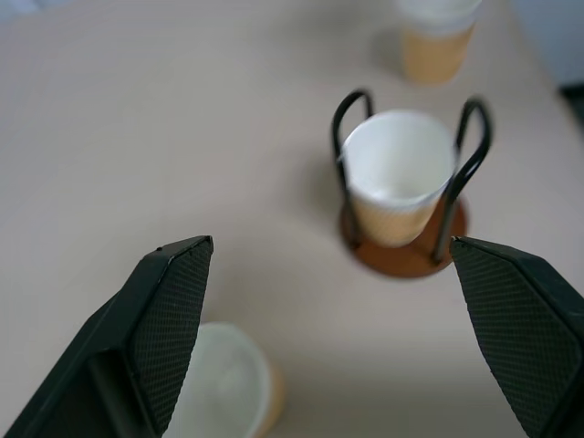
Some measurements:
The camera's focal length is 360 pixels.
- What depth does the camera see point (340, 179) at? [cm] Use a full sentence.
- The depth of point (340, 179) is 23.0 centimeters.
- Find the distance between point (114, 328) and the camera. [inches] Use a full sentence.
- Point (114, 328) appears at a camera distance of 2.4 inches.
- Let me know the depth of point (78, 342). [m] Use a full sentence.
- From where the picture was taken, point (78, 342) is about 0.060 meters away.
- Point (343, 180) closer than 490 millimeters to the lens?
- yes
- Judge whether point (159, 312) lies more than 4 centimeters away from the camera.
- yes
